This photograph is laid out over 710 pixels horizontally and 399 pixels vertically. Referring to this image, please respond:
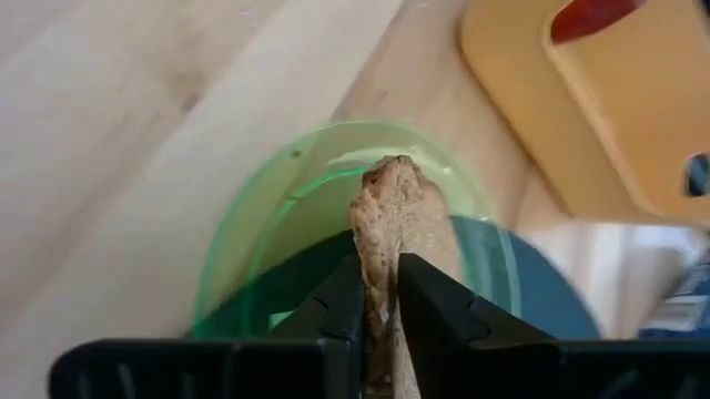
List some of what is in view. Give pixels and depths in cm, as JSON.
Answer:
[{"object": "brown toast slice", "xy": [391, 222], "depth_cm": 11.1}]

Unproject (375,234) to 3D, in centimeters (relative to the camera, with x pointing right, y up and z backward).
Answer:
(0.7, -0.9, -10.3)

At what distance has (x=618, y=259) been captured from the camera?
0.294 metres

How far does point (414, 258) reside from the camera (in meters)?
0.100

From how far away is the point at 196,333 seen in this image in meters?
0.113

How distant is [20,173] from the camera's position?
3.85 inches

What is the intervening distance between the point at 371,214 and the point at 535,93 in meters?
0.153

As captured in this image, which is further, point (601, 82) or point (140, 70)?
point (601, 82)

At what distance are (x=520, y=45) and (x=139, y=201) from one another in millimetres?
192

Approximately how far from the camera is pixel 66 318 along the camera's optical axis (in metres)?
0.098

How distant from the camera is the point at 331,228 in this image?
145 millimetres

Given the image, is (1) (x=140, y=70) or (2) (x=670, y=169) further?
(2) (x=670, y=169)

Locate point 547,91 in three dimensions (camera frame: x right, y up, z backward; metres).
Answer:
(0.108, 0.062, -0.197)

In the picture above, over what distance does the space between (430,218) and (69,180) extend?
4.48 inches

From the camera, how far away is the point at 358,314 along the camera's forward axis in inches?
2.73

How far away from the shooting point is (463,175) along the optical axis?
201mm

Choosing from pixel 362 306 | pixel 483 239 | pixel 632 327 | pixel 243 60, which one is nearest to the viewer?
pixel 362 306
